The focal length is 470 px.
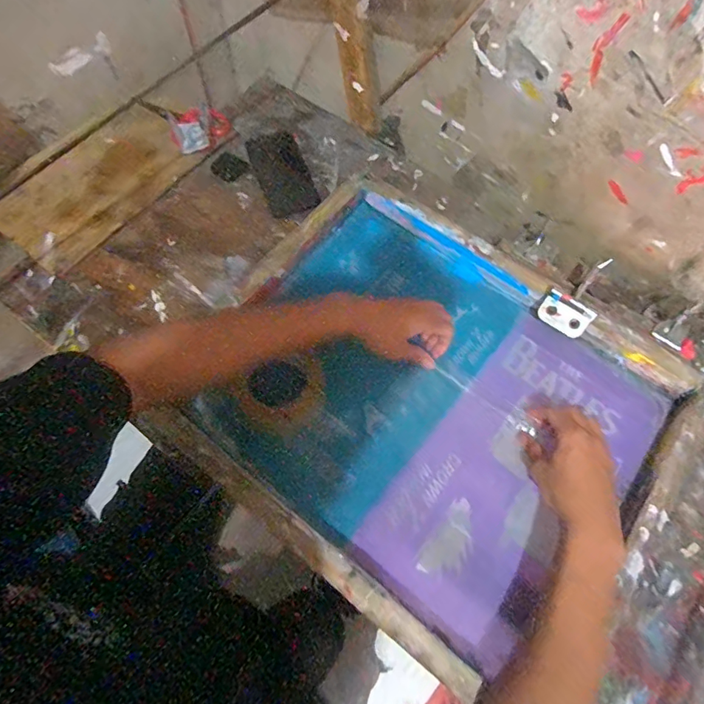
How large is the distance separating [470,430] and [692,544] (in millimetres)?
261

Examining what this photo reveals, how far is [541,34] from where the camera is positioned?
0.54m

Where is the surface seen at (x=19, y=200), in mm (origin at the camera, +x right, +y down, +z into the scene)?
(-485, -222, 689)

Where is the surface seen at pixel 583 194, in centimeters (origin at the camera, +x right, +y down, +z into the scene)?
(33.1, -22.4, 67.3)

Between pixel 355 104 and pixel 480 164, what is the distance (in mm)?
228

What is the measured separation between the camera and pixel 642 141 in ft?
1.81

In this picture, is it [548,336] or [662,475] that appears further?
[548,336]

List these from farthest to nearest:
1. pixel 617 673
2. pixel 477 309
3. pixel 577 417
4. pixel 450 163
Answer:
pixel 450 163 → pixel 477 309 → pixel 577 417 → pixel 617 673

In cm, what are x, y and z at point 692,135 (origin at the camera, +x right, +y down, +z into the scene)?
(36.8, -23.4, 51.1)

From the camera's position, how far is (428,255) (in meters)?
0.67

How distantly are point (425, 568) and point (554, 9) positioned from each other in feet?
2.05

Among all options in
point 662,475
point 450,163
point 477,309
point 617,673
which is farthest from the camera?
point 450,163

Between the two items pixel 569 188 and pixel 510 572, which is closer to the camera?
pixel 510 572

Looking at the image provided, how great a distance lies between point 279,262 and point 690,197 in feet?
1.65

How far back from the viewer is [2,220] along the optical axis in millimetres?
685

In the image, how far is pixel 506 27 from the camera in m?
0.56

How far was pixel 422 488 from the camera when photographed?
554 mm

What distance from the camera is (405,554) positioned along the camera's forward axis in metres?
0.52

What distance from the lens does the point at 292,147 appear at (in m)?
0.75

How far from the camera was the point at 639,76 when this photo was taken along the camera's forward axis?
50.8cm

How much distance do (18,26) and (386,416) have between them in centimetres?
73.2

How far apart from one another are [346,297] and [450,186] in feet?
1.00

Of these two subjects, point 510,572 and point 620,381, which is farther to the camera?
point 620,381
